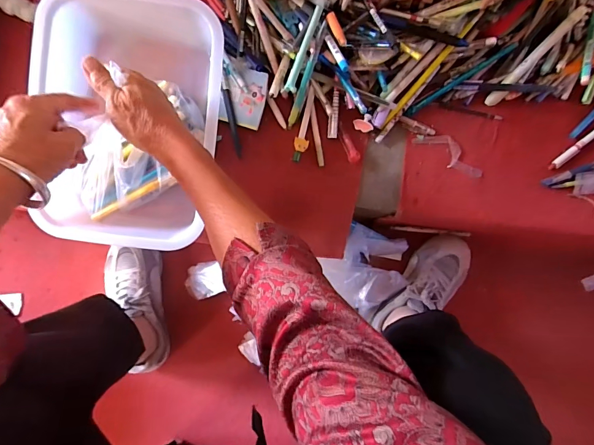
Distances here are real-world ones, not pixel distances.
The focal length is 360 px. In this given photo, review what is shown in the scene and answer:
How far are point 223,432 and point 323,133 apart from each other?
594 millimetres

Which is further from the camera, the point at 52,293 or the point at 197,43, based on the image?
the point at 52,293

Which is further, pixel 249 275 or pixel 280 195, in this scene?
pixel 280 195

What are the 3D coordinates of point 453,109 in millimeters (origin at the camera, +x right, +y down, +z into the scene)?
(213, -154, 490)

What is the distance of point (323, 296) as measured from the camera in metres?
0.275

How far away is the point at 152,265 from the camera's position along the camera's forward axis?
649 mm

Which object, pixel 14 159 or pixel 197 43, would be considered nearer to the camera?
pixel 14 159

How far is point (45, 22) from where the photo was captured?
1.389ft

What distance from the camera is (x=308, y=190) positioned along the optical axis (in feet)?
1.673

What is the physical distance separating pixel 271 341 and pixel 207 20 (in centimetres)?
35.9

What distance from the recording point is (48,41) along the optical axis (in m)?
0.430

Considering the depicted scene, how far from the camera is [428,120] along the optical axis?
0.495m

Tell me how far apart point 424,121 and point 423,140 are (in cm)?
2.6

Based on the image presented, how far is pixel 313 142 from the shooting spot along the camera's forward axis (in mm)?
496

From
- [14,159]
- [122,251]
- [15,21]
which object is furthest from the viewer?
[122,251]

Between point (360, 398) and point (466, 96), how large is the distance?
1.381ft

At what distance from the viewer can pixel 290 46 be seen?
445 mm

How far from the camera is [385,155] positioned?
49.7 cm

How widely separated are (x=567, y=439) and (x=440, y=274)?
708 mm

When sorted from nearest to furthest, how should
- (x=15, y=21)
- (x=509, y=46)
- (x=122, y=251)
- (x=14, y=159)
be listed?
(x=14, y=159) → (x=509, y=46) → (x=15, y=21) → (x=122, y=251)

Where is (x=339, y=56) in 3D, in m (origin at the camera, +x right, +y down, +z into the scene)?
(0.046, -0.181, 0.397)

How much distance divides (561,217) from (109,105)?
566 millimetres

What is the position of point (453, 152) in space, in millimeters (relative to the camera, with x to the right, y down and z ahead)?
(212, -95, 486)
